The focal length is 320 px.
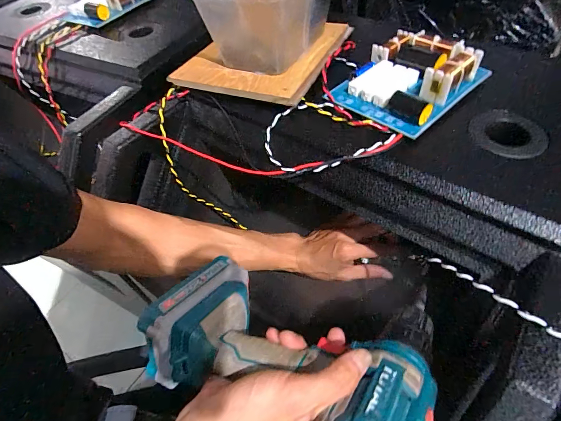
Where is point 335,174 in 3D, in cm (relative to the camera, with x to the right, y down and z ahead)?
(5.6, -3.7, 32.9)

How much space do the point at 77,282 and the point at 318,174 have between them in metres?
1.011

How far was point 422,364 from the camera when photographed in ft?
0.788

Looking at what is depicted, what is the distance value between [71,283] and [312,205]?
0.883m

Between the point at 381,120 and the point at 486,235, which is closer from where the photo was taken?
the point at 486,235

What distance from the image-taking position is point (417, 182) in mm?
291

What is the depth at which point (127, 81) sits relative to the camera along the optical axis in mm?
450

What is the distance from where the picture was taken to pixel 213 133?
402 mm

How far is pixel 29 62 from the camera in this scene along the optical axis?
1.756 feet

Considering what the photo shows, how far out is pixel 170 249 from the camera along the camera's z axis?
14.85 inches

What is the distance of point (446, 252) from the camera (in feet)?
0.986

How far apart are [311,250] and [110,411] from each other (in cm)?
30.1

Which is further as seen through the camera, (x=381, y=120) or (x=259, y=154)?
(x=259, y=154)

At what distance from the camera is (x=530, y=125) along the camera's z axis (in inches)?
12.36

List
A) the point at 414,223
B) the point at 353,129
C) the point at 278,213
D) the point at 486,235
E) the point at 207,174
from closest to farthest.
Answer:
the point at 486,235, the point at 414,223, the point at 353,129, the point at 207,174, the point at 278,213

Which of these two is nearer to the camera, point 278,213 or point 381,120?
point 381,120

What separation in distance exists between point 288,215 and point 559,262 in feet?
1.217

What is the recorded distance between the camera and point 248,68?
1.267 ft

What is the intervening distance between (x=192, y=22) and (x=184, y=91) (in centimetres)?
20.6

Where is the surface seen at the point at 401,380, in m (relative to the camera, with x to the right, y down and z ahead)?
(0.083, 0.117, 0.223)

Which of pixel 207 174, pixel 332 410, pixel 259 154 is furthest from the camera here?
pixel 207 174

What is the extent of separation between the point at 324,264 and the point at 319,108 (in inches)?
7.70

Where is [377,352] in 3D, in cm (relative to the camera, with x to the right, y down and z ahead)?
(7.3, 10.7, 24.4)
